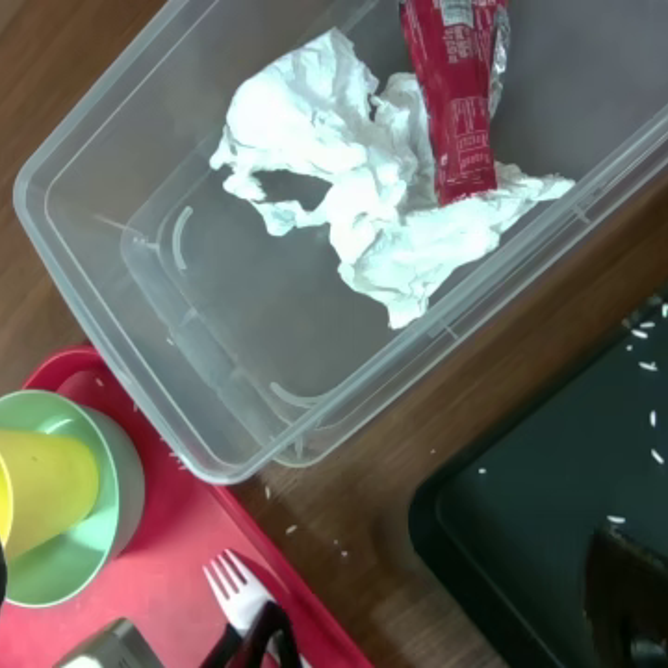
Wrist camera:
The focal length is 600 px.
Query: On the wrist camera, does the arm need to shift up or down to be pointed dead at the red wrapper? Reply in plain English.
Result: Should be up.
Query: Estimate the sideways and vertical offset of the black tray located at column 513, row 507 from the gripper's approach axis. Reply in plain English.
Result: Move 10.8 cm right and 13.0 cm down.
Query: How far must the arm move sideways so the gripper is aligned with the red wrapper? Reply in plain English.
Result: 7.8 cm right, roughly.
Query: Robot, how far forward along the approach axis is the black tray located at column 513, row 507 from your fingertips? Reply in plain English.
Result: 16.2 cm along the approach axis.
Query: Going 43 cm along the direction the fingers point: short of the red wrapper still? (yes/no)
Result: No.
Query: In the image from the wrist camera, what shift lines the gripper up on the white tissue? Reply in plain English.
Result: It needs 0.4 cm right and 3.9 cm up.
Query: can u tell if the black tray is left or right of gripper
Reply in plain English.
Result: It's right for the black tray.
